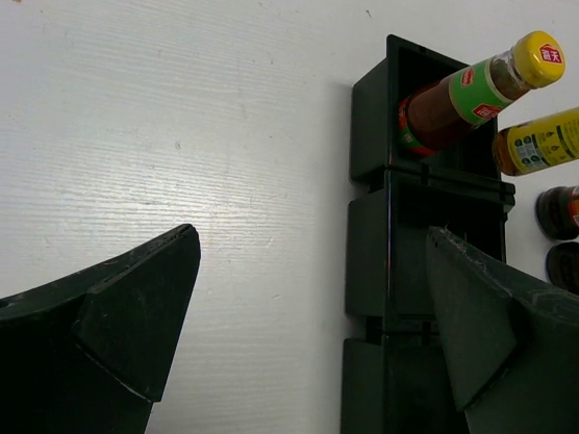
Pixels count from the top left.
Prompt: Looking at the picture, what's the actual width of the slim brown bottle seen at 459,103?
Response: 39 millimeters

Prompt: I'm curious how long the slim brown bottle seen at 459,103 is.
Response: 125 millimeters

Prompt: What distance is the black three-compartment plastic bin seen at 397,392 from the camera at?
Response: 276 millimeters

